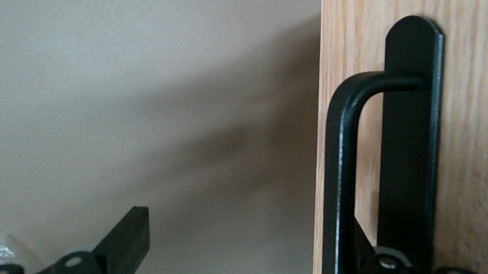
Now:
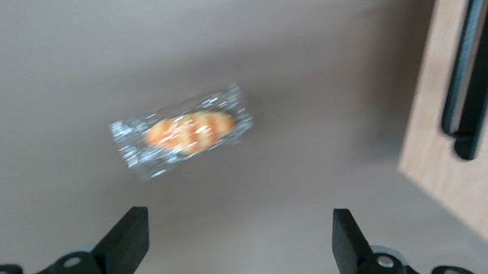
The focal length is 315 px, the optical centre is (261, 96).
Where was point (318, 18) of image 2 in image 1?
[151, 123]
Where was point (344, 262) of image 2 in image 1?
on the gripper
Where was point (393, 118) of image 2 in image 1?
[301, 243]
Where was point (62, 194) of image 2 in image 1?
out of view
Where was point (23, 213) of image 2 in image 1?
out of view
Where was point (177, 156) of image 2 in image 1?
out of view
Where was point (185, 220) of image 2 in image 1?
out of view
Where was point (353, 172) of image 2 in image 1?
out of view
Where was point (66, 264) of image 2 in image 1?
on the gripper
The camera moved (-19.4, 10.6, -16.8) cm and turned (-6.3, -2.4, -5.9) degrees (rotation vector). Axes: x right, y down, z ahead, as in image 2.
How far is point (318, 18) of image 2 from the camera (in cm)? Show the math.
Match in image 1: (151, 123)
Lens distortion: small
With the camera's turn undone = (151, 123) rotated by (6.3, 2.4, 5.9) degrees = (165, 78)
Parallax in x = 165 − 318 = -153 px
Pixels from centre = 165 − 261 = -96 px
Depth = (focal length × move right − pixels from centre × move ahead) / parallax = (315 × (-19.4) − (-96) × (-16.8)) / (-153) = (-6111 − 1612.8) / (-153) = -7723.8 / (-153) = 50.5 cm
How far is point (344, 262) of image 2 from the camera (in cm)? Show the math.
Match in image 1: it moves with the camera, so can't triangulate
Depth by eye ≈ 12.3 cm
